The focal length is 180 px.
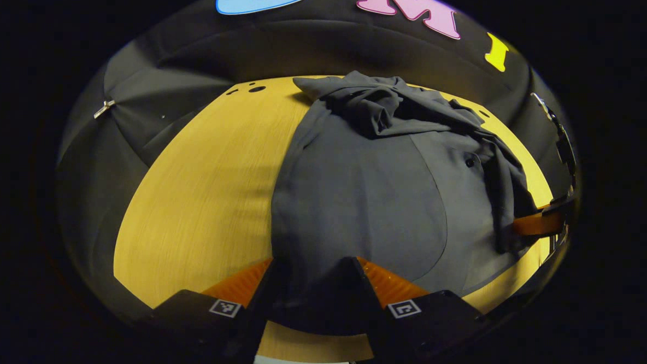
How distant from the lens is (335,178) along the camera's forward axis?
19.3 centimetres

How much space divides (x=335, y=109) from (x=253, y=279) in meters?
0.289

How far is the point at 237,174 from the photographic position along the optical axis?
7.93 inches

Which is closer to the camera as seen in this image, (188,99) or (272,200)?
(272,200)

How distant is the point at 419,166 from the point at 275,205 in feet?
0.604

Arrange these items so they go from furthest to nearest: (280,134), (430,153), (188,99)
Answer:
1. (188,99)
2. (280,134)
3. (430,153)

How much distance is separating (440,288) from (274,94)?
0.521m

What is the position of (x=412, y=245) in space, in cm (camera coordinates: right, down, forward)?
(8.4, 6.6, 13.8)

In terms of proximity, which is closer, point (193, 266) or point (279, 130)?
point (193, 266)

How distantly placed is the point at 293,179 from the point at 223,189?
0.088 m

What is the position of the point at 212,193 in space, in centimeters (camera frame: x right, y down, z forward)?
(-13.4, 1.5, 18.2)

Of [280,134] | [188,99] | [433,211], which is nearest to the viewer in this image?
[433,211]

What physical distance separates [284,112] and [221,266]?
30.4 centimetres

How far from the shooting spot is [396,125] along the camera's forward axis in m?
0.251

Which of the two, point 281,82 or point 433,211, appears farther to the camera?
point 281,82

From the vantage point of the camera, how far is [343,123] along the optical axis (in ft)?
0.871

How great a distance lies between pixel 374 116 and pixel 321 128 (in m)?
0.082

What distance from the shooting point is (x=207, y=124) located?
1.025 ft

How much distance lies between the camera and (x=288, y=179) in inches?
7.52

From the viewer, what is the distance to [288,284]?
11.7 centimetres

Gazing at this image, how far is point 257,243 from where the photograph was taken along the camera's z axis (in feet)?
0.471

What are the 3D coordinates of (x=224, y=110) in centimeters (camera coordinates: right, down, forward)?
(-24.4, -20.6, 35.2)

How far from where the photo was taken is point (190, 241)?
13.9 centimetres
